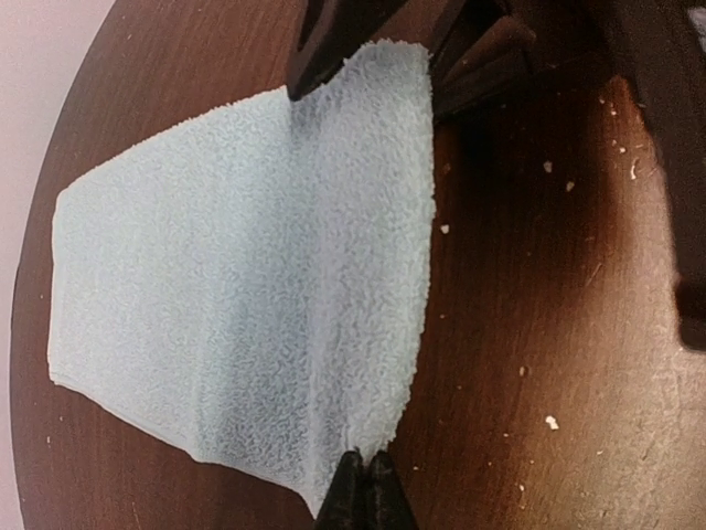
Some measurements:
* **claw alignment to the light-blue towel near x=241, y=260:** left: 4.9 cm / up: 3.5 cm
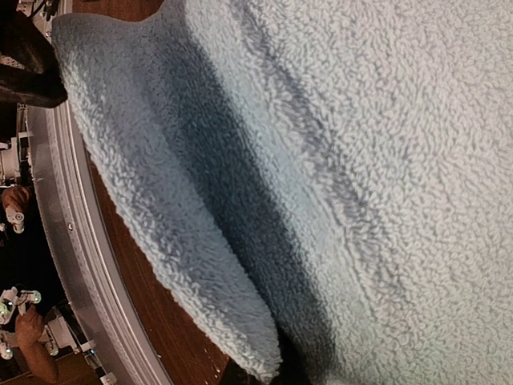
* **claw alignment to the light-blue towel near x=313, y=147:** right: 1.1 cm / up: 7.0 cm
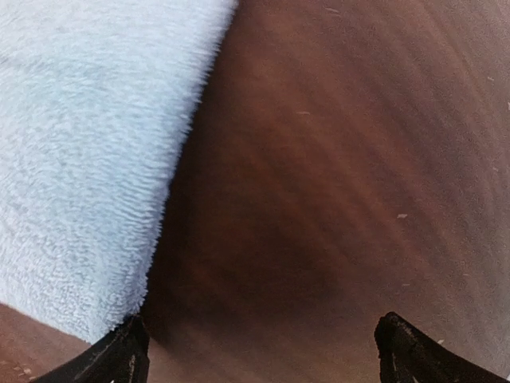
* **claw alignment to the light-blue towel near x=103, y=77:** left: 5.6 cm / up: 9.1 cm
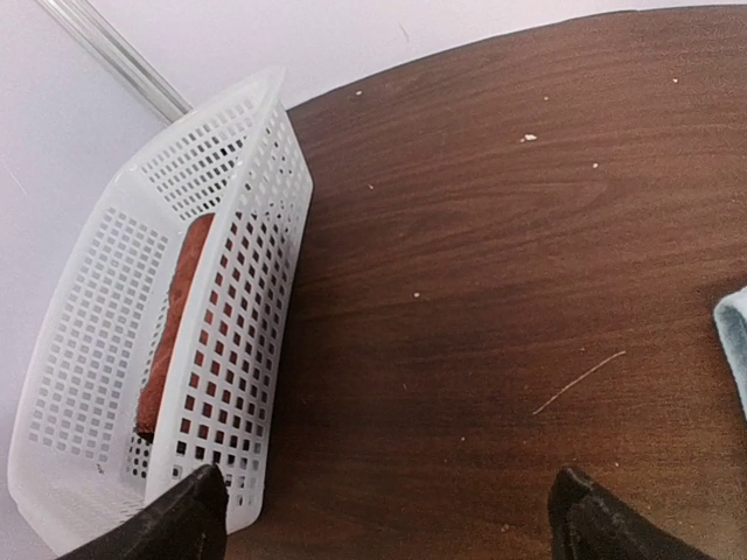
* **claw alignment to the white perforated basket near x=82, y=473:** left: 27.0 cm / down: 16.4 cm
